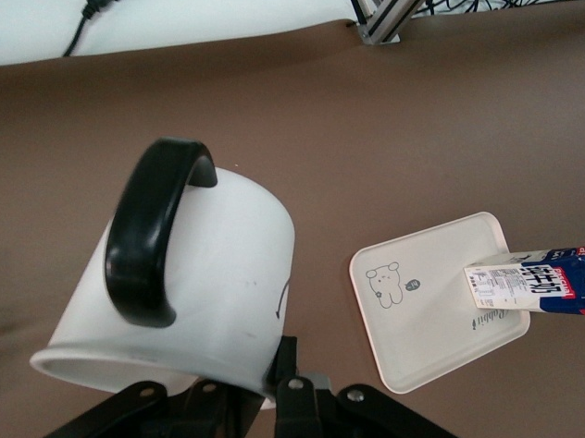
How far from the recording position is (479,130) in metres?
0.667

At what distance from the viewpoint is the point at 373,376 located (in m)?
0.516

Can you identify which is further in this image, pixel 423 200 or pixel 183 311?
pixel 423 200

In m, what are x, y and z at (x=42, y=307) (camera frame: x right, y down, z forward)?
(-0.292, 0.103, 0.415)

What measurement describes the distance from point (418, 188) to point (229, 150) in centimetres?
31.9

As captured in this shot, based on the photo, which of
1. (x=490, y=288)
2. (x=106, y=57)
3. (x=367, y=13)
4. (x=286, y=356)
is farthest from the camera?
(x=367, y=13)

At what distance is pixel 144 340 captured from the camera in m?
0.112

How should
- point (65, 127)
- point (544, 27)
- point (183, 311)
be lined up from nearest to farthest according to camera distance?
point (183, 311), point (65, 127), point (544, 27)

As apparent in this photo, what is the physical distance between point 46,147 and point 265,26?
1.209 feet

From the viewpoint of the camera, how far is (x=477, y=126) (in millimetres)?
666

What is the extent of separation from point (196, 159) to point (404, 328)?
509 millimetres

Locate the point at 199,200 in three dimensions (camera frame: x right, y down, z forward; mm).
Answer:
(-36, -7, 138)

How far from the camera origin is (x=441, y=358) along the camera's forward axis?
1.809ft

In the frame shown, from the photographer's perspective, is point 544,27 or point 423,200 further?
point 544,27

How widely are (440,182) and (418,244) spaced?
12.2cm

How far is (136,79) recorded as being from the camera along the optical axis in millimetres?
496

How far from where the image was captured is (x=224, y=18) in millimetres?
560

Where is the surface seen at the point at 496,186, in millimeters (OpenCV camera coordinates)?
(376, -60, 655)

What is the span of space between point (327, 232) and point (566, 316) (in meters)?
0.489

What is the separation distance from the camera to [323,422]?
4.11 inches

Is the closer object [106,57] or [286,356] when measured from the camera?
[286,356]

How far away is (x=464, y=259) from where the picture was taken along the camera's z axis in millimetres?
599

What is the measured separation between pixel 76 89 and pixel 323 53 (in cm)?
37.2
